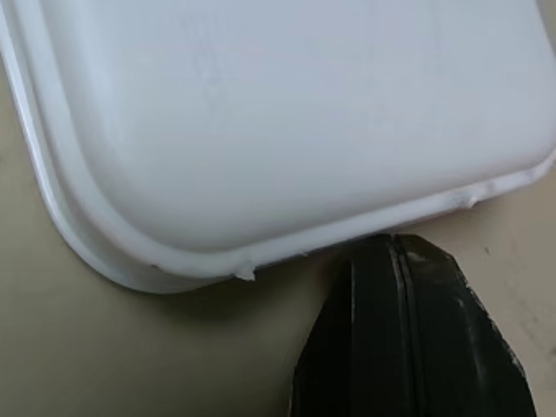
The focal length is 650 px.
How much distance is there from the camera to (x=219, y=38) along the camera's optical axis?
0.091m

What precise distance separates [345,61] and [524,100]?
0.035 metres

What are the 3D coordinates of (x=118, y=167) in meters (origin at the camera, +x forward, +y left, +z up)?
(0.085, 0.020, 0.005)

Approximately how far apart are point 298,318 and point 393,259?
2.0 centimetres

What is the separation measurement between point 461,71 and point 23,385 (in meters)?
0.082

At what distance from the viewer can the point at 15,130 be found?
9.9 centimetres

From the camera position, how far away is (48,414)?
0.307 feet

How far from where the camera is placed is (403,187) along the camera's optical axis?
9.8 centimetres

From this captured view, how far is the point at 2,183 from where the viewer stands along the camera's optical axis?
0.097 meters

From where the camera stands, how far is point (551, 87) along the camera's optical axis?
112 millimetres

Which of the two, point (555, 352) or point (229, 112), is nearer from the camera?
point (229, 112)

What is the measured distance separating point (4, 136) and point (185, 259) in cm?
3.4

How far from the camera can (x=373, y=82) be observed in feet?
0.322

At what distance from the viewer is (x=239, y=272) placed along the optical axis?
92mm

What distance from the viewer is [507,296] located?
13.3cm

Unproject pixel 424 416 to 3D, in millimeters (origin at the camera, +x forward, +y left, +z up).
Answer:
(75, -17, -25)

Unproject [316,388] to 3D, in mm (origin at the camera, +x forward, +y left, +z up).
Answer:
(86, -5, -24)

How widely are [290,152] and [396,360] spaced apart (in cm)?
3.2
